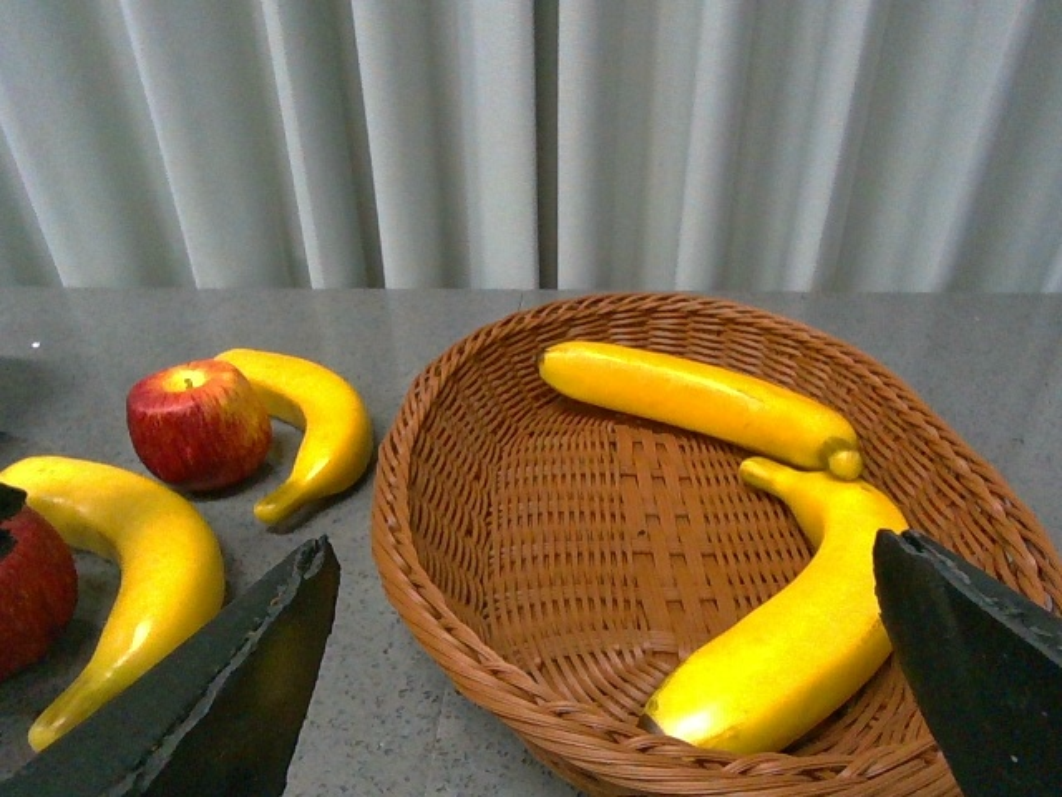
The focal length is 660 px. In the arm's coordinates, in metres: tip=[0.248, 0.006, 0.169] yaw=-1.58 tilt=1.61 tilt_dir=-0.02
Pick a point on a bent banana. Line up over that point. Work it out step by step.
Bent banana: at (798, 631)
Going straight down, the gripper lands: below the picture
Gap right in the picture ~ 0.078 m
Gap up in the picture ~ 0.081 m
Picture right, in the arm's axes = (cos(yaw), sin(yaw)) = (cos(-1.58), sin(-1.58)) = (-0.009, -1.000)
Picture up, in the arm's axes = (-sin(yaw), cos(yaw)) = (1.000, -0.009)
Move = gap right * picture right + gap up * picture up = 0.078 * (-0.009, -1.000) + 0.081 * (1.000, -0.009) = (0.080, -0.079) m
Goal = tip + move = (0.248, 0.006) + (0.080, -0.079) = (0.328, -0.073) m
Length of the move = sqrt(0.080**2 + (-0.079)**2) = 0.112 m
Lined up before moving (within 0.02 m)? 0.112 >= 0.02, so no
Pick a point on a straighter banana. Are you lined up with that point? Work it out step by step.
Straighter banana: at (697, 400)
Going straight down, the gripper lands: below the picture
Gap right in the picture ~ 0.083 m
Gap up in the picture ~ 0.252 m
Picture right, in the arm's axes = (cos(yaw), sin(yaw)) = (cos(-1.58), sin(-1.58)) = (-0.009, -1.000)
Picture up, in the arm's axes = (-sin(yaw), cos(yaw)) = (1.000, -0.009)
Move = gap right * picture right + gap up * picture up = 0.083 * (-0.009, -1.000) + 0.252 * (1.000, -0.009) = (0.251, -0.085) m
Goal = tip + move = (0.248, 0.006) + (0.251, -0.085) = (0.499, -0.079) m
Length of the move = sqrt(0.251**2 + (-0.085)**2) = 0.265 m
Lined up (within 0.02 m)? 0.265 >= 0.02, so no
